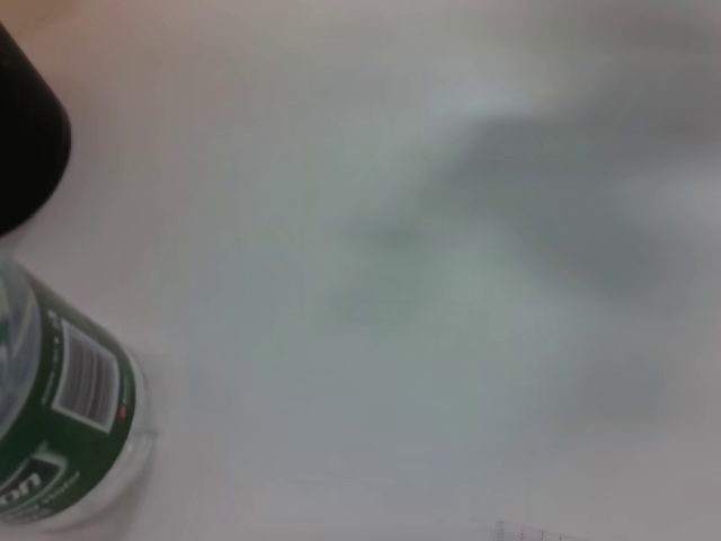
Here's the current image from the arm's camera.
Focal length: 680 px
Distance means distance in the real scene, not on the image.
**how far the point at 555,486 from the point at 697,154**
Approx. 12.7 cm

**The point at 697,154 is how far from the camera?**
Approx. 24.4 cm

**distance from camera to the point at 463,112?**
Approx. 25.9 cm

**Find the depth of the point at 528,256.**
Approx. 23.4 cm

